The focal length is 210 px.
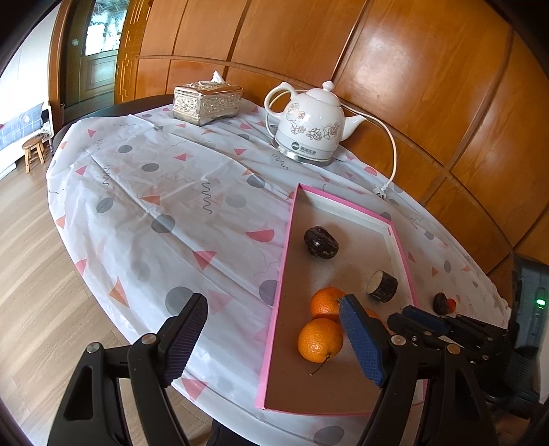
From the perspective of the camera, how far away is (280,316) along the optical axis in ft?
0.642

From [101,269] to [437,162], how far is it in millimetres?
710

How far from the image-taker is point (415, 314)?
170 millimetres

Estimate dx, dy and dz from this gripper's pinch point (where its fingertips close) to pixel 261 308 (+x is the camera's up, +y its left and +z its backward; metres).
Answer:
(-0.033, 0.011, -0.067)

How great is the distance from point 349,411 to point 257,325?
0.423 ft

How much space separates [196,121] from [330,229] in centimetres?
41.4

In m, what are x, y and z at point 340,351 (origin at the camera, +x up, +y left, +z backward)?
(-0.115, -0.069, -0.185)

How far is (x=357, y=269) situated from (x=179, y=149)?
1.230ft

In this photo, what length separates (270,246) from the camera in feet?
0.839

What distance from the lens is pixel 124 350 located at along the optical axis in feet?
0.205

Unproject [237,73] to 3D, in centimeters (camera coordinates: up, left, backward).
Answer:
(56.5, 12.2, -54.9)

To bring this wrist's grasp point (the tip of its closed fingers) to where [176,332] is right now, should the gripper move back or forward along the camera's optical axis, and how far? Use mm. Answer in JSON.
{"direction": "back", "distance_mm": 55}

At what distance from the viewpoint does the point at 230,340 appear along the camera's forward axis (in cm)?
16.9

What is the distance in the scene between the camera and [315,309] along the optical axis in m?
0.188

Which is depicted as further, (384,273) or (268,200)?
(268,200)

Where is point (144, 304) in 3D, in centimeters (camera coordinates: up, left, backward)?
(-6.4, 12.5, -17.1)

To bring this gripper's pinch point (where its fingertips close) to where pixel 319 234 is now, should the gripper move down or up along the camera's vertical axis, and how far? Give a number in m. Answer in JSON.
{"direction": "up", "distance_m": 0.040}

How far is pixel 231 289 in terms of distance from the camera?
20.1cm

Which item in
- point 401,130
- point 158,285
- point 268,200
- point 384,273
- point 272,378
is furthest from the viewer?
point 401,130

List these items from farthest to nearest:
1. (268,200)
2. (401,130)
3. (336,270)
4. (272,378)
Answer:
(401,130)
(268,200)
(336,270)
(272,378)

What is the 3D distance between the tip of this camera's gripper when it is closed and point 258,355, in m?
0.080

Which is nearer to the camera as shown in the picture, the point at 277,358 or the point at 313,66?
the point at 277,358

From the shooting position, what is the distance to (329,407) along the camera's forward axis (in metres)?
0.142

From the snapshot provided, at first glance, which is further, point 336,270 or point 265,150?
point 265,150

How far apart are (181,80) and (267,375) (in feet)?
3.347

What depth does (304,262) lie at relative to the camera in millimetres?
251

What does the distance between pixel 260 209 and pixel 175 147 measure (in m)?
0.228
